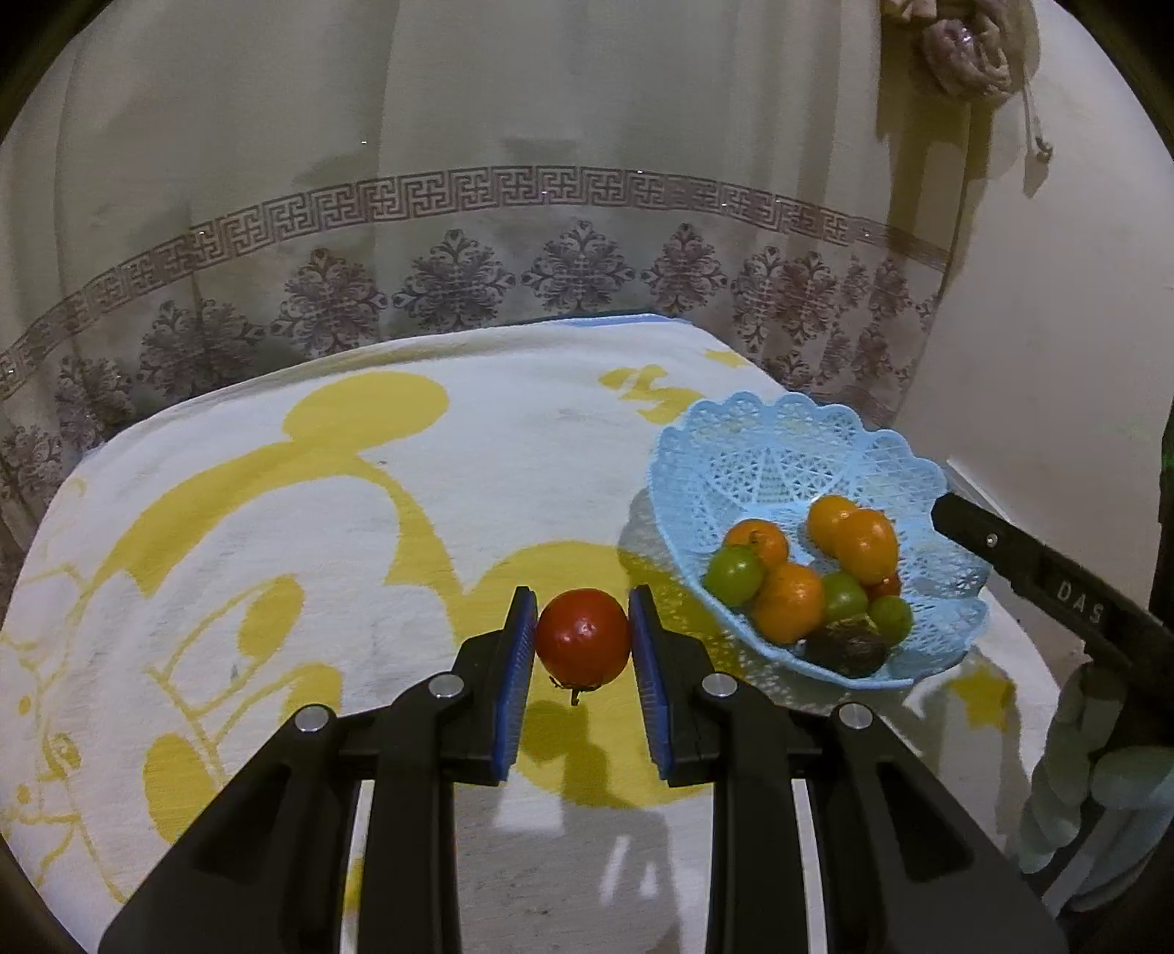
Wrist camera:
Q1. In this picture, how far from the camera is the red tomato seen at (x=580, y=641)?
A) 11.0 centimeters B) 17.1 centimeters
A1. A

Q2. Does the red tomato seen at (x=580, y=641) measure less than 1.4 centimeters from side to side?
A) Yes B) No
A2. B

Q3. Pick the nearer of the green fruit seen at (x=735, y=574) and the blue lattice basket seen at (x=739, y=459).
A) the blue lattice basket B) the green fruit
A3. B

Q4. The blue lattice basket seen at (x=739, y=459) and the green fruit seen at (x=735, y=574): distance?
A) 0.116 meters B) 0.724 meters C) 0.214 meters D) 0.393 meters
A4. A

